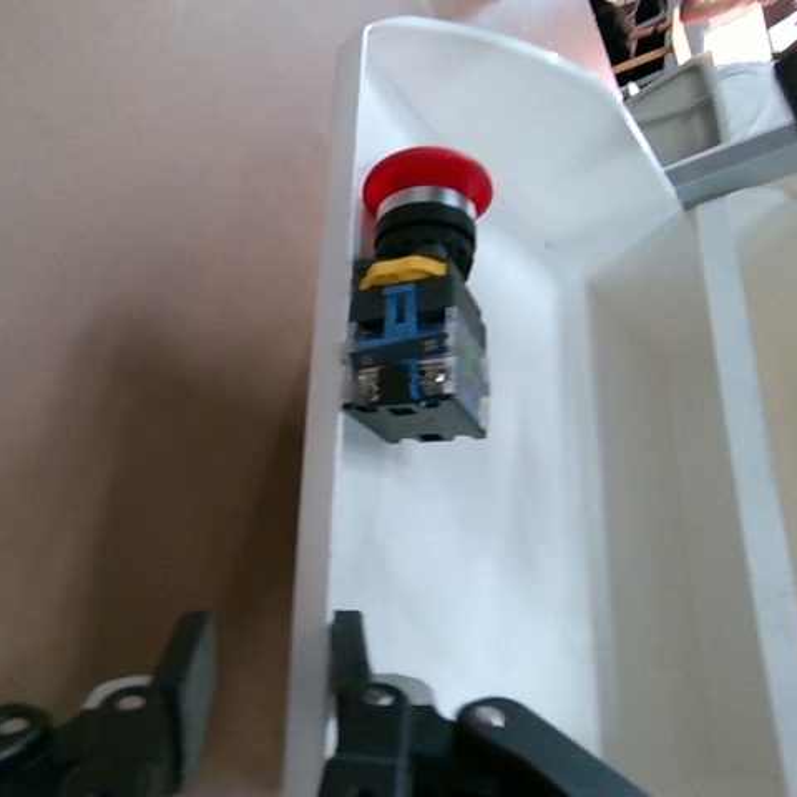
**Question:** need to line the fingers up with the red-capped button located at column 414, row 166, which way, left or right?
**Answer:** right

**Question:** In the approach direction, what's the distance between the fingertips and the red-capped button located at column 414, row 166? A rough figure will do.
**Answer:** around 4 cm

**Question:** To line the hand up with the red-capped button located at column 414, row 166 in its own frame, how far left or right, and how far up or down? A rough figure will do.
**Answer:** 4 cm to the right / 13 cm up

